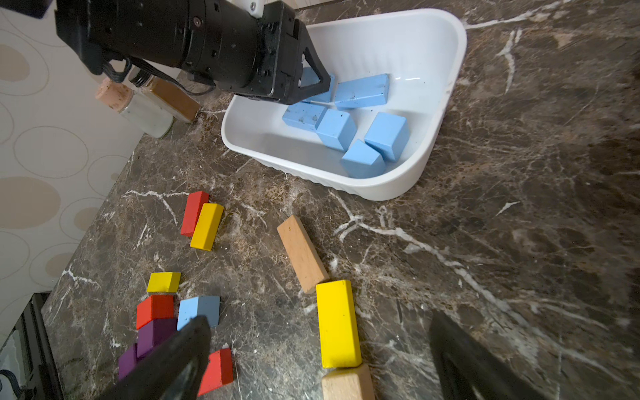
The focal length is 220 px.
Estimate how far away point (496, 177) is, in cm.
18.6
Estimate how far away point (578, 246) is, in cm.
15.1
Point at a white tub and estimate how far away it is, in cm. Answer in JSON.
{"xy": [412, 45], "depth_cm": 22.2}
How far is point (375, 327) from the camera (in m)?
0.189
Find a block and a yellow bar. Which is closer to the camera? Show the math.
Block: pixel (310, 270), depth ≈ 21.6 cm
Yellow bar: pixel (210, 218), depth ≈ 30.7 cm
Compare the depths: 21.6 < 30.7
Closer to the camera: block
